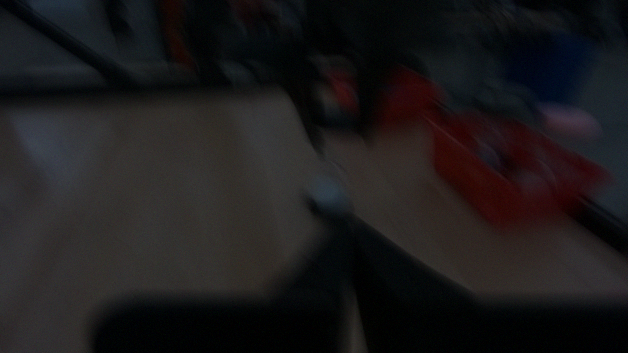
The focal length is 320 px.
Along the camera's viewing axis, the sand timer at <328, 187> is 30cm out.
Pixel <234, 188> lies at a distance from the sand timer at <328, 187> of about 11cm.
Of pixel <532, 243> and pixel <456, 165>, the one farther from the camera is pixel <456, 165>.
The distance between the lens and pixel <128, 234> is 29cm.
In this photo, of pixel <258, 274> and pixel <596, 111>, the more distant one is pixel <596, 111>.
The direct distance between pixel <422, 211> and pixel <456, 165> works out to 7cm.
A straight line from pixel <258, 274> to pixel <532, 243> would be 25cm long.
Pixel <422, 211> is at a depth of 33cm.
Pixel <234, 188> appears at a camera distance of 35cm.
